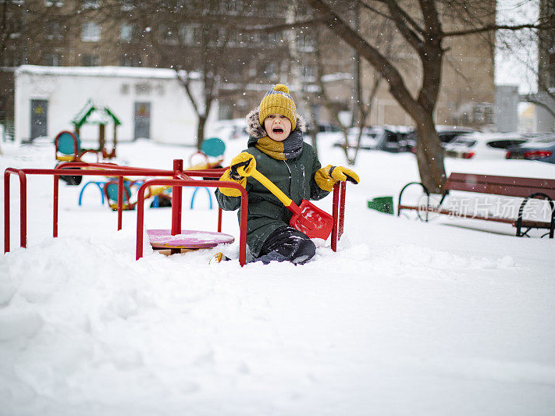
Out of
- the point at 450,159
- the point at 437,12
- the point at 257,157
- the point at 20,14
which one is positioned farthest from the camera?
the point at 450,159

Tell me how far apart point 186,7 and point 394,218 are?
5604 mm

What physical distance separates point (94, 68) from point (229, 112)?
1078cm

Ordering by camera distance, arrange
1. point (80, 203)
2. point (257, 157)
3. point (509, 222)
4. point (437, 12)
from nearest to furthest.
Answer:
point (257, 157) → point (509, 222) → point (80, 203) → point (437, 12)

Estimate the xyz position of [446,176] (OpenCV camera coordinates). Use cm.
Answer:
(349, -64, 1166)

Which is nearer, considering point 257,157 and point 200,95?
point 257,157

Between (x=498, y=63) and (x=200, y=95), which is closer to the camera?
(x=498, y=63)

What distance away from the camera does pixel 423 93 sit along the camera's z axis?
34.1 ft

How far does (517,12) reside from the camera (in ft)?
30.7

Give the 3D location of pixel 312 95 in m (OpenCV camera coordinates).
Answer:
(1.78, -5.71, 28.73)

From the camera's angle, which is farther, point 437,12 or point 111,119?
point 111,119

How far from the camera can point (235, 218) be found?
7396mm

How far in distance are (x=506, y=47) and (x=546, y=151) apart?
8.55 ft

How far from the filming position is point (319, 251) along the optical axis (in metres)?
4.48

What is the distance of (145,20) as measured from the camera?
1022 centimetres

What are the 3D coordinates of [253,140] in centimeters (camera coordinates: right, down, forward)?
(-19, -53, 440)

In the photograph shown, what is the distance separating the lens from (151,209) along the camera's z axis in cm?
841

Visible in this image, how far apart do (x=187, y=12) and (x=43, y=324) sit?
29.0ft

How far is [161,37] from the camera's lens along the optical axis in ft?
37.8

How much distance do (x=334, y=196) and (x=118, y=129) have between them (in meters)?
24.5

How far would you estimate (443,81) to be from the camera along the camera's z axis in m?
24.1

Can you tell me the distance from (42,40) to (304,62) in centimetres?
834

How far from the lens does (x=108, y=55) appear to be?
1440 centimetres
